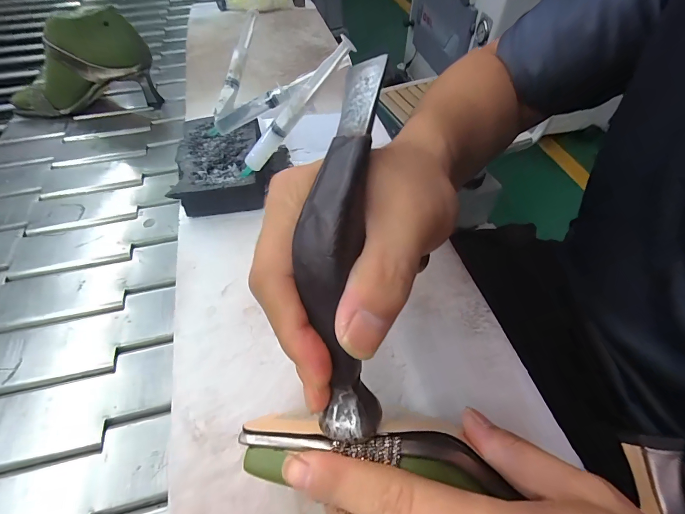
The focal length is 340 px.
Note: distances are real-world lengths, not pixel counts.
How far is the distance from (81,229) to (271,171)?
0.792 ft

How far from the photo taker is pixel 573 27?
0.826 feet

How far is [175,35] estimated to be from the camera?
754 millimetres

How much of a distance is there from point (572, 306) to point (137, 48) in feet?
2.407

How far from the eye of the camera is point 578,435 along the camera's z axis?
0.425 m

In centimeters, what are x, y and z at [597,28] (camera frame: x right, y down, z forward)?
(18.1, -16.3, 24.1)

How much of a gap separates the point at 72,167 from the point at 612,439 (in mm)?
780

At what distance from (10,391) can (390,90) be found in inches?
41.03

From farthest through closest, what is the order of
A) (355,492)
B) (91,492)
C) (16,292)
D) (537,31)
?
1. (16,292)
2. (537,31)
3. (91,492)
4. (355,492)

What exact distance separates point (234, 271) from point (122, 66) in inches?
16.93

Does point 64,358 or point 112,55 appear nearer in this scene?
point 64,358

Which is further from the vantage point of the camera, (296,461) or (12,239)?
(12,239)

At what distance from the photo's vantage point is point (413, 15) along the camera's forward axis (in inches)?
63.94

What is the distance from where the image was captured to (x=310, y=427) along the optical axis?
0.159 m

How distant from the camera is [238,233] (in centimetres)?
32.9

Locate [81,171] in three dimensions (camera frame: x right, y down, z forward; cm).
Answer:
(-35.9, -11.8, 46.6)

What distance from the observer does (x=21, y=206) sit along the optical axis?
0.427 metres

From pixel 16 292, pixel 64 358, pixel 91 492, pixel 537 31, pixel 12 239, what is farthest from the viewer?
pixel 12 239

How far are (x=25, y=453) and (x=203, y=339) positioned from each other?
0.549 feet

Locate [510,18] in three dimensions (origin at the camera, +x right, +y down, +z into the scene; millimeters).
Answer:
(569, -808, 1147)

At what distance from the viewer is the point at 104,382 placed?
297mm

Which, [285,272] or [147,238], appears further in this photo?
[147,238]

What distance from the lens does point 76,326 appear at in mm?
329
